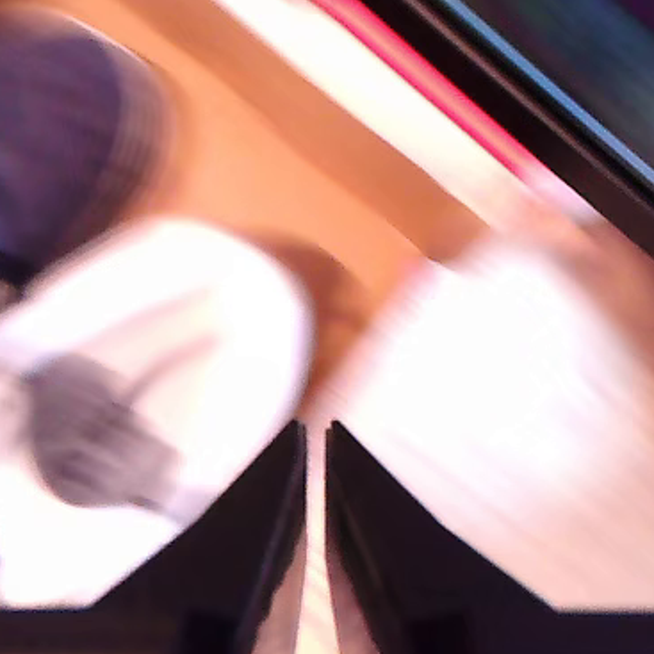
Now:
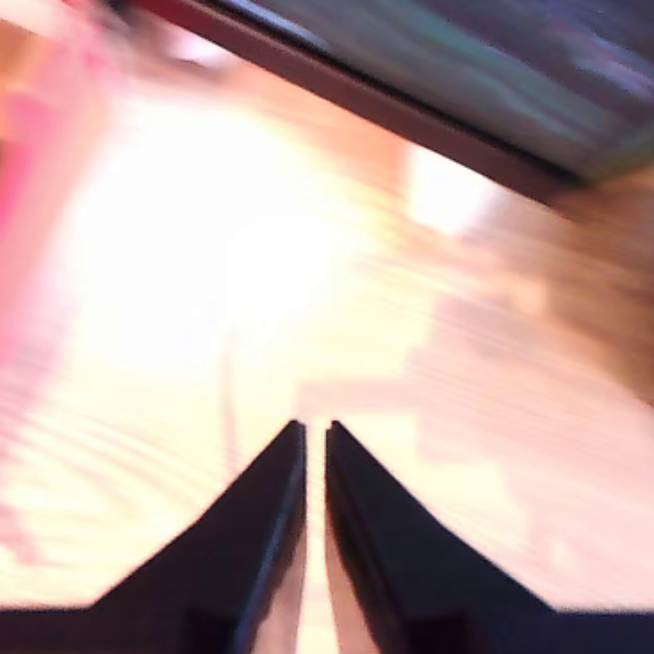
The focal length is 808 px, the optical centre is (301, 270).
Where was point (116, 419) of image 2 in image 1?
hidden
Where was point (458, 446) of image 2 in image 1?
out of view
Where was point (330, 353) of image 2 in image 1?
[568, 539]
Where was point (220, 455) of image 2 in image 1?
hidden
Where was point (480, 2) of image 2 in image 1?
out of view
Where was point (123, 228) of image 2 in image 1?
[384, 350]
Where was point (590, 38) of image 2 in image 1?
out of view
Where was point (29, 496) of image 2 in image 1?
hidden
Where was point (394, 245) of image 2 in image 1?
out of view
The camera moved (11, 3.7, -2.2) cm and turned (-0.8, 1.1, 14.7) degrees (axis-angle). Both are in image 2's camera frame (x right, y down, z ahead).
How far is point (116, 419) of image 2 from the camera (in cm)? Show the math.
Match in image 1: hidden, so can't triangulate
Estimated depth ≈ 33.2 cm
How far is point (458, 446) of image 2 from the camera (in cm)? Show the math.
Match in image 1: out of view, so can't triangulate
Estimated depth ≈ 34.7 cm
